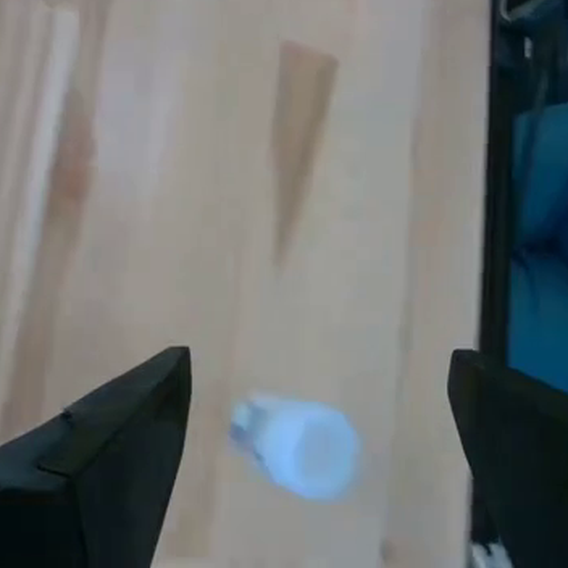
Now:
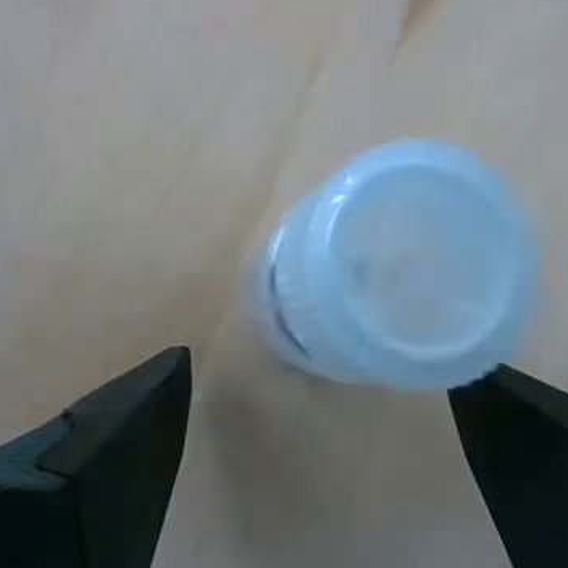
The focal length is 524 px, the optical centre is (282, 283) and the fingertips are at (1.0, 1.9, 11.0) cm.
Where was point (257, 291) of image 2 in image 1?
[241, 441]
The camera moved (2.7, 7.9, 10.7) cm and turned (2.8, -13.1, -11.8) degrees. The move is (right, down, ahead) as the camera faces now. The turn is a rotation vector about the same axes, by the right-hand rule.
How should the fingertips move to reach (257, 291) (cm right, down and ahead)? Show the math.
In image 1: (241, 441)
Lens distortion: small
Corrected for the turn = (241, 441) rotated by (-2.8, 13.1, 11.8) degrees = (326, 470)
Disparity in y = 470 - 291 = 179 px
Pixels from centre = 470 - 283 = 187 px
Depth = (focal length * move down - pixels from centre * move ahead) / disparity = (524 * 7.9 - 187 * 10.7) / 179 = (4139.6 - 2000.9) / 179 = 2138.7 / 179 = 11.9 cm
Right of the camera = (x - centre x) * depth / focal length = (257 - 282) * 11.9 / 524 = -0.6 cm
Down from the camera = (y - centre y) * depth / focal length = (291 - 283) * 11.9 / 524 = 0.2 cm
Offset = (right, down, depth) - fingertips = (-0.6, 0.2, 11.9) - (1.0, 1.9, 11.0) = (-1.6, -1.7, 0.9) cm
Is that point where the fingertips would close? no
